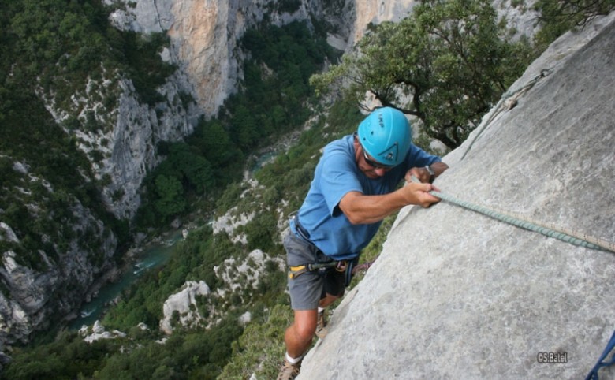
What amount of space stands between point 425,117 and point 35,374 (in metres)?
31.5

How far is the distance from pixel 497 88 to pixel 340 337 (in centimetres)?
831

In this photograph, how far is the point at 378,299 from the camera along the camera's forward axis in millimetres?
3141

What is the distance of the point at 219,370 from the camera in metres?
25.3

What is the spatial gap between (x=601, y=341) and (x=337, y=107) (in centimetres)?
6421

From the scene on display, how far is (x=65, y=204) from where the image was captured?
1745 inches

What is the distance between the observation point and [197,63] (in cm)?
6538

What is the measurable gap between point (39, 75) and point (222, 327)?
40.6 m

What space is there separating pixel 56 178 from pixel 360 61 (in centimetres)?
4554

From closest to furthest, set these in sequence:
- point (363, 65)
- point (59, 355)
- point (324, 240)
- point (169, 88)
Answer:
point (324, 240)
point (363, 65)
point (59, 355)
point (169, 88)

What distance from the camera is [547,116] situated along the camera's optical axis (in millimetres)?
3104

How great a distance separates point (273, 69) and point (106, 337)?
57459mm

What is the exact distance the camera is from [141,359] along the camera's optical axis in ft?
91.5

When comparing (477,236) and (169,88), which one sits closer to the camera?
(477,236)

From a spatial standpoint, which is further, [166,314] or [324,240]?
[166,314]

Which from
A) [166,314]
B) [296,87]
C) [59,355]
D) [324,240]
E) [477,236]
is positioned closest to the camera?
[477,236]

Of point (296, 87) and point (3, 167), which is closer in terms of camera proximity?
point (3, 167)

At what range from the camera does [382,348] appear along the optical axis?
2.78 meters

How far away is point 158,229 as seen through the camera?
5209cm

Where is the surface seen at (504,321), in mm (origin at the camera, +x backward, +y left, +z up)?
(-2377, -1102, -735)

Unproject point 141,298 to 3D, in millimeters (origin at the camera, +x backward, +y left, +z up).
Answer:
(-41938, 16403, -10715)

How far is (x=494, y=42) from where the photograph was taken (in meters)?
8.91

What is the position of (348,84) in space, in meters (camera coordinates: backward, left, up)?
(-11.38, -1.11, 2.82)
